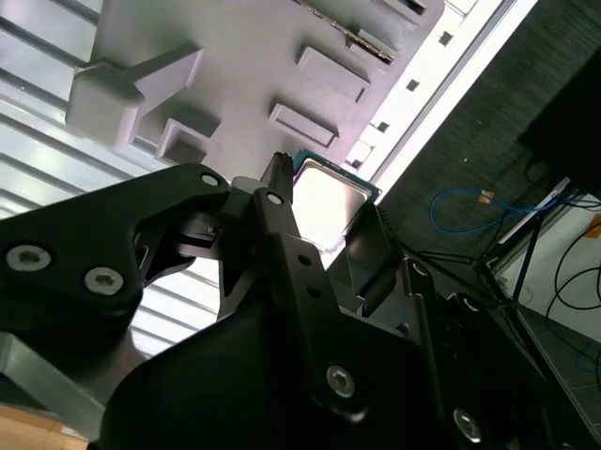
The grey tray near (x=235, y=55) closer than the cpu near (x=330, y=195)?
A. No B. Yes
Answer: A. No
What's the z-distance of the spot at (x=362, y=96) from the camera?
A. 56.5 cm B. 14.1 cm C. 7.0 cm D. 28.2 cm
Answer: D. 28.2 cm
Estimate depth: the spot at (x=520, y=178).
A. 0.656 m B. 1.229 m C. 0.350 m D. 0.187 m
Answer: B. 1.229 m
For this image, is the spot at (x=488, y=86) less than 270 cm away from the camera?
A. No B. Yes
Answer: B. Yes
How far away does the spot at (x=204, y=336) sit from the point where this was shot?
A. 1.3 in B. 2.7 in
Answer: B. 2.7 in
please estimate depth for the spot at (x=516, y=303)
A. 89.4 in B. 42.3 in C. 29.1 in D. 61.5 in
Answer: B. 42.3 in
